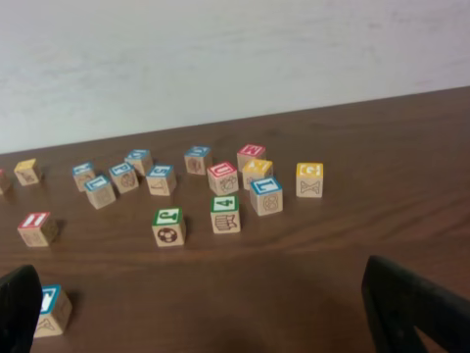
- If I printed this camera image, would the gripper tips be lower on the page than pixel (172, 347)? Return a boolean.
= false
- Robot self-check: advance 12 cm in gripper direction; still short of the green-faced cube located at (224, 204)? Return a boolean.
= true
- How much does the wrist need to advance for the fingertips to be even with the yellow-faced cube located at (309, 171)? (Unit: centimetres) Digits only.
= 27.8
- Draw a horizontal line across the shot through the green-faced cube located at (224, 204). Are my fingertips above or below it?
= below
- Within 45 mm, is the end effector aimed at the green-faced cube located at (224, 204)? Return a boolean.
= false
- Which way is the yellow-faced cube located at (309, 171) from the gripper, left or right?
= right
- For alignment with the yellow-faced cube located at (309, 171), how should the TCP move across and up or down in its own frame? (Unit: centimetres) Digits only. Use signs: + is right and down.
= [13.6, 8.3]
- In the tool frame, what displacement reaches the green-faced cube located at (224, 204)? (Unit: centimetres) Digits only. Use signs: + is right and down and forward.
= [3.1, 10.3, 23.3]
